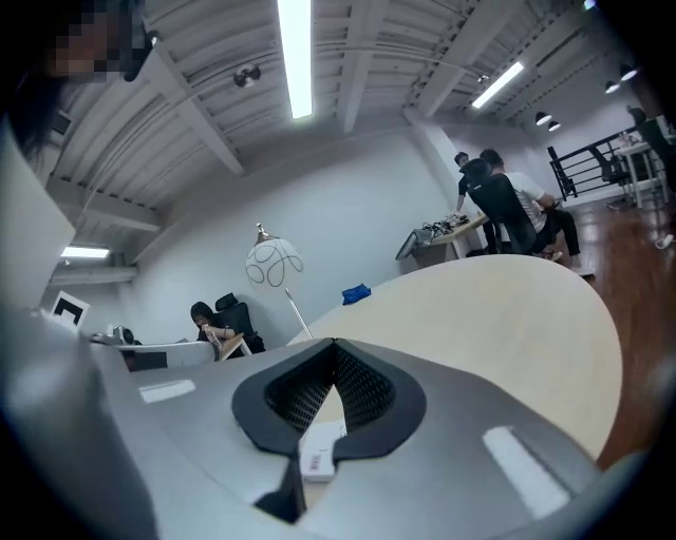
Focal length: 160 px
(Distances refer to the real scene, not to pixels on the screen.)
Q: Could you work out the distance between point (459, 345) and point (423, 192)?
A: 2.57 m
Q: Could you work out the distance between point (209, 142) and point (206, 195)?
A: 0.85 m
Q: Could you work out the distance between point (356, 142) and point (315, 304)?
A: 2.41 m
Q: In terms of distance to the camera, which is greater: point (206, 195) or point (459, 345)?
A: Point (206, 195)
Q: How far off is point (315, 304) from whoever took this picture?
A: 1.98 m
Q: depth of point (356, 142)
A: 2.04 m
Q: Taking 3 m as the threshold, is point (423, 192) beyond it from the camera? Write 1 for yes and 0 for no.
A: 0
